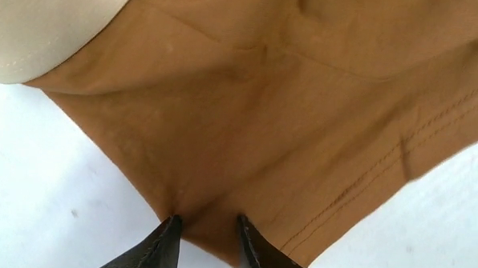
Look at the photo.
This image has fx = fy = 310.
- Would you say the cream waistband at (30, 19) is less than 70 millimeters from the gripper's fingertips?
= No
